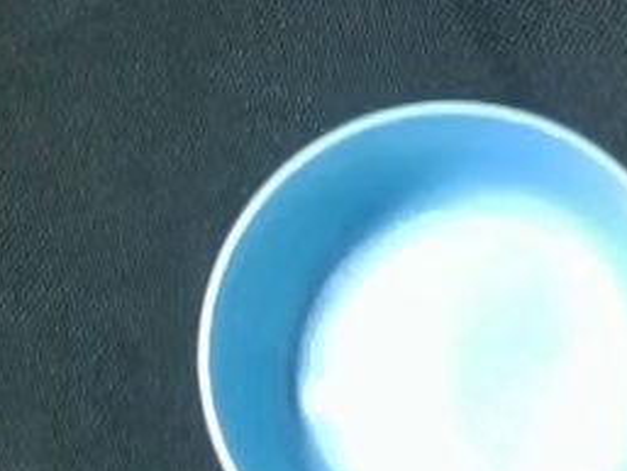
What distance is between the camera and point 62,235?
40.4 centimetres

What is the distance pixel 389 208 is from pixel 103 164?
8.1cm

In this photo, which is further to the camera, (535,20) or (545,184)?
(535,20)

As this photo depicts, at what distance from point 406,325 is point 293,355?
0.030 meters

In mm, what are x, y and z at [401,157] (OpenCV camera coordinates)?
(21, -19, 363)

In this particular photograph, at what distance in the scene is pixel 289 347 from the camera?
1.257 ft

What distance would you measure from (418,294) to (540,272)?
0.032m

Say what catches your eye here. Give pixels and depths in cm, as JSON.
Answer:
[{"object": "blue bowl", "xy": [452, 355], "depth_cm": 38.2}]

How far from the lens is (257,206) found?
1.121 feet

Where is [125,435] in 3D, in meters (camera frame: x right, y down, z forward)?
(-0.050, 0.053, 0.391)

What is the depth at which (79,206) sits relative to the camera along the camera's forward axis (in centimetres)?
40.5

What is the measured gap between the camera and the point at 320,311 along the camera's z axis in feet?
1.270

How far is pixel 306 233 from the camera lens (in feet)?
1.217

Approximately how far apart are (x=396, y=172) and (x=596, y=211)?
4.9 cm

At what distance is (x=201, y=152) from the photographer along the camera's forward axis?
0.405 m

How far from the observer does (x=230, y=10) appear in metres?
0.411
